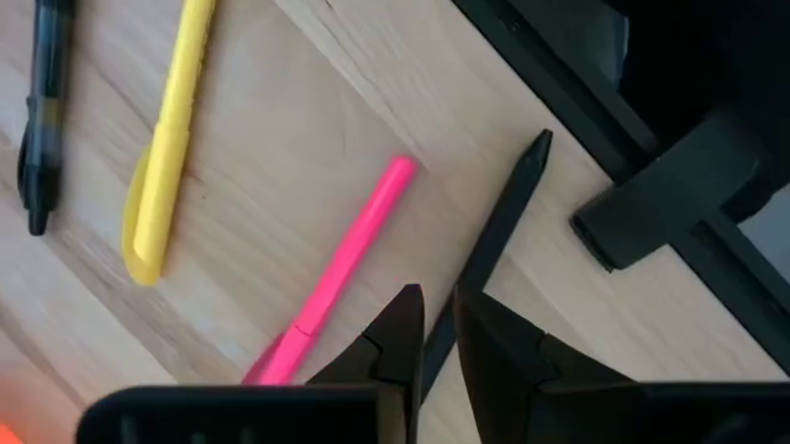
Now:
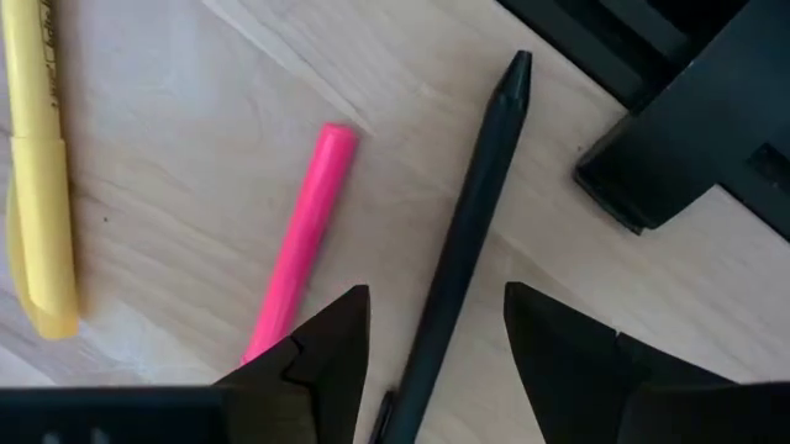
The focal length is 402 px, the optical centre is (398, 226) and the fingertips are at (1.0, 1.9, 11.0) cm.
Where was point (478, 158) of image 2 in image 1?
[503, 199]
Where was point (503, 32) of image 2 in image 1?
[532, 112]
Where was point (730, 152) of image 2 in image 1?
[678, 222]
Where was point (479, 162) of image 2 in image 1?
[503, 202]
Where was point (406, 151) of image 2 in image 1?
[449, 183]
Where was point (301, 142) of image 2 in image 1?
[372, 164]
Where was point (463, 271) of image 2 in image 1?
[480, 279]
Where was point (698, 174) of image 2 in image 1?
[655, 234]
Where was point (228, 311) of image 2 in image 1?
[285, 285]
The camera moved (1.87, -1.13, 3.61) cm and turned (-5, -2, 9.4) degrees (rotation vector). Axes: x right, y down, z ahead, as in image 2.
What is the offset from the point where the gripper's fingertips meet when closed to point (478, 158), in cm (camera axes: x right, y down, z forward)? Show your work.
Match in image 1: (503, 199)
Lens distortion: small
With the camera's turn undone = (503, 199) rotated by (5, 2, -9.4) degrees = (511, 145)
Shift in x = 511 − 478 = 33 px
Pixels from centre = 511 − 398 = 113 px
Depth = (focal length × move right − pixels from centre × move ahead) ÷ shift = (402 × 1.87 − 113 × 3.61) ÷ 33 = (751.74 − 407.93) ÷ 33 = 343.81 ÷ 33 = 10.4 cm
Right of the camera = (x − centre x) × depth ÷ focal length = (478 − 398) × 10.4 ÷ 402 = 2.1 cm
Down from the camera = (y − centre y) × depth ÷ focal length = (158 − 226) × 10.4 ÷ 402 = -1.8 cm
From the fingertips = (right, down, depth) − fingertips = (2.1, -1.8, 10.4) − (1.0, 1.9, 11.0) = (1.1, -3.7, -0.6) cm
Between the fingers? no
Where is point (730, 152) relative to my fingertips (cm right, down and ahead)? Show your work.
Match in image 1: (678, 222)
Lens distortion: small
With the camera's turn undone = (678, 222) rotated by (5, 2, -9.4) degrees = (695, 138)
Shift in x = 695 − 730 = -35 px
Pixels from centre = 695 − 398 = 297 px
Depth = (focal length × move right − pixels from centre × move ahead) ÷ shift = (402 × 1.87 − 297 × 3.61) ÷ (-35) = (751.74 − 1072.17) ÷ (-35) = -320.43 ÷ (-35) = 9.2 cm
Right of the camera = (x − centre x) × depth ÷ focal length = (730 − 398) × 9.2 ÷ 402 = 7.6 cm
Down from the camera = (y − centre y) × depth ÷ focal length = (152 − 226) × 9.2 ÷ 402 = -1.7 cm
From the fingertips = (right, down, depth) − fingertips = (7.6, -1.7, 9.2) − (1.0, 1.9, 11.0) = (6.6, -3.6, -1.8) cm
Between the fingers? no
